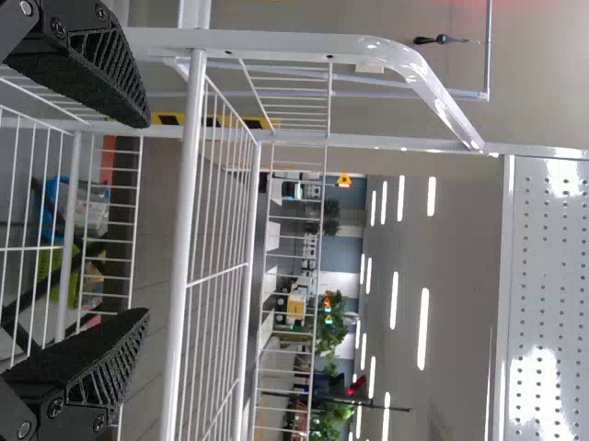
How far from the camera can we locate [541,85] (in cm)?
143.8

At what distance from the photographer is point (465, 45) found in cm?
148.0

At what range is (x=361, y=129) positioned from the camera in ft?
5.01

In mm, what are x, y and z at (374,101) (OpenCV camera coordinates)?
(337, -486, 1515)

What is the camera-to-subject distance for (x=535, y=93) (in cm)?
144.0

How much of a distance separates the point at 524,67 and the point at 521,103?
14.8cm

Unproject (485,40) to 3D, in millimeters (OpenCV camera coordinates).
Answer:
(788, -726, 1471)

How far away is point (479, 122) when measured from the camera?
1.47 meters

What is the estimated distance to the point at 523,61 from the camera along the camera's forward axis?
4.758ft

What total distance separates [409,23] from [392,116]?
40.1 cm

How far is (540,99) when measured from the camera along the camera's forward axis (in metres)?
1.44

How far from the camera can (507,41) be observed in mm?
1460

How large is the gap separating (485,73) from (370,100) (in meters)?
0.48

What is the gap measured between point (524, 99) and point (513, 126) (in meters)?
0.12

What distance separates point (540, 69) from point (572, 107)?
199mm

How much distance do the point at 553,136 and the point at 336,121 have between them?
86.7 cm

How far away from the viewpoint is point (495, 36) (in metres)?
1.47

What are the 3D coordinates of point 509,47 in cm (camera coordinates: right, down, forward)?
(87.9, -69.4, 145.9)
